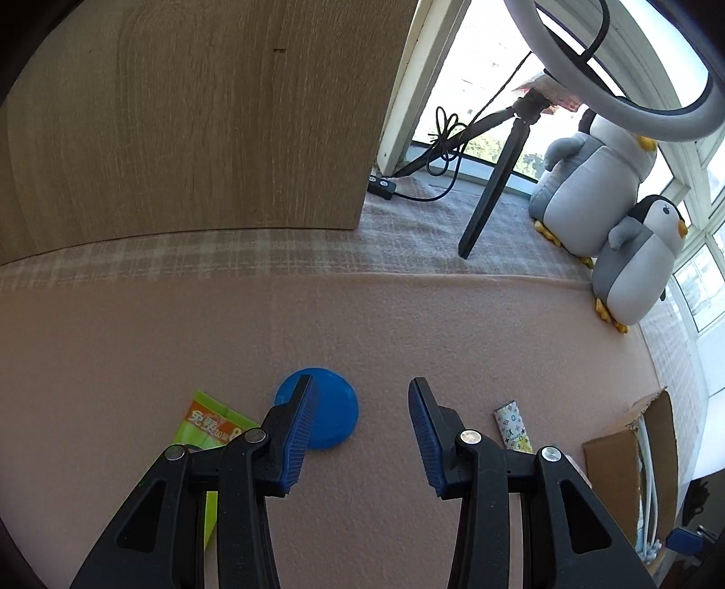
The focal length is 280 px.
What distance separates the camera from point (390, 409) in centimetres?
17.5

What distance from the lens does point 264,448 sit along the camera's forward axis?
74mm

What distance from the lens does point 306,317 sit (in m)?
0.195

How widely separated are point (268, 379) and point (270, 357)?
15 millimetres

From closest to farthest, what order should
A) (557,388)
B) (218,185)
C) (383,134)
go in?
(218,185), (557,388), (383,134)

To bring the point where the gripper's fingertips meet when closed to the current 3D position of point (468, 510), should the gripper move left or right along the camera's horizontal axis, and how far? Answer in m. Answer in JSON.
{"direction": "right", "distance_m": 0.023}

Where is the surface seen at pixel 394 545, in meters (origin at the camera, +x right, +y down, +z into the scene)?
(0.019, 0.147, 0.127)

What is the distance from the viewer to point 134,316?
0.158 meters

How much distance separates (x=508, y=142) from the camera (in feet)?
0.702

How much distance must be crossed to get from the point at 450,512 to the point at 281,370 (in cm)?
15.0

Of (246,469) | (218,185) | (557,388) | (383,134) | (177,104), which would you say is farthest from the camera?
(383,134)

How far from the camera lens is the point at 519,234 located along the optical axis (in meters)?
0.335

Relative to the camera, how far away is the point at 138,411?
12.9 cm

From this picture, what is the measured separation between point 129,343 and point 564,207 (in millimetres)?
519

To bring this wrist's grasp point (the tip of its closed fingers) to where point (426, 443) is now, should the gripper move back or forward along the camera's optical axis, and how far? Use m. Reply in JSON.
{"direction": "back", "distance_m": 0.052}

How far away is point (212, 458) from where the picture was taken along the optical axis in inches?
2.73

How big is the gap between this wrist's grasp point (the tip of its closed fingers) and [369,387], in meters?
0.052

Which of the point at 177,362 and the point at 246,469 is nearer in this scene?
the point at 246,469

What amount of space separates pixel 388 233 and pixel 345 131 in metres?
0.109

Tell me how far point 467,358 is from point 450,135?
0.240 metres

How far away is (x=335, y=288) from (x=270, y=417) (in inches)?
5.23

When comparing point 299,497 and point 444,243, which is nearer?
point 299,497

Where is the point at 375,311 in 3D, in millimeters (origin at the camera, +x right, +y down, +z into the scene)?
(9, 2, 210)

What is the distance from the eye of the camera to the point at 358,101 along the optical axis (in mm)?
158

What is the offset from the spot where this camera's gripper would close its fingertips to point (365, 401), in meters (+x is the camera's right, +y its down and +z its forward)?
(0.001, 0.025, 0.044)

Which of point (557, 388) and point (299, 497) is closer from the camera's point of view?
point (299, 497)

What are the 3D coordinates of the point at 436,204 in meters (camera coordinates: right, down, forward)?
(0.085, -0.124, 0.307)
